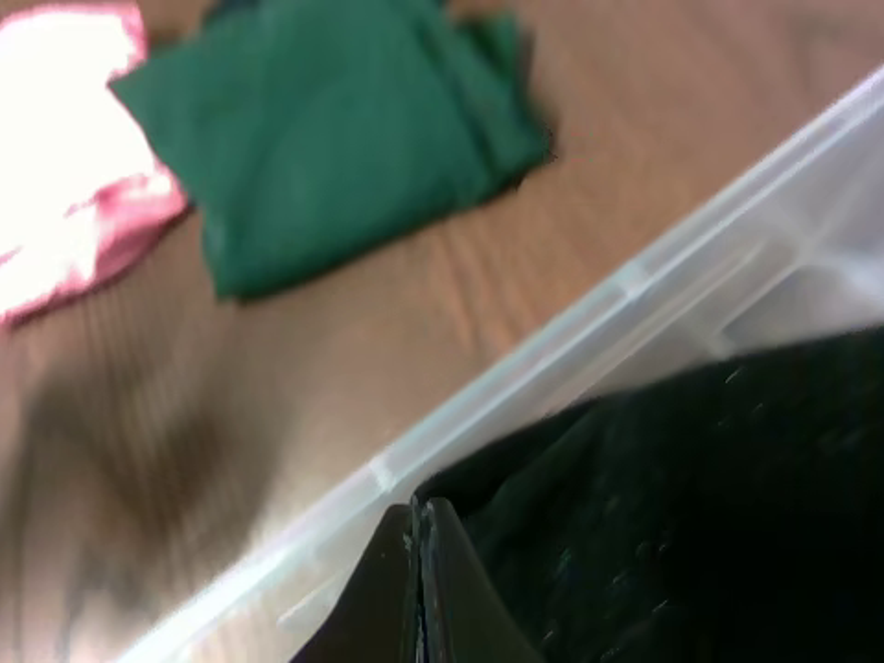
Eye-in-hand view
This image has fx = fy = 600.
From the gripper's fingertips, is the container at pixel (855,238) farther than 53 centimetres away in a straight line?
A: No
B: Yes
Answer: A
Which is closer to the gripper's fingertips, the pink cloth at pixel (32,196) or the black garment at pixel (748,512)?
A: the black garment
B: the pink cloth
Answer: A
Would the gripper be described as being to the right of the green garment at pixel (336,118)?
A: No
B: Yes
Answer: B
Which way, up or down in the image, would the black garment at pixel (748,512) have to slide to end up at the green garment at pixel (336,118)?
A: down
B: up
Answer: B
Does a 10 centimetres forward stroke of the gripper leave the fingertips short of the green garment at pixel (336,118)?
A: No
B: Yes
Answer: B
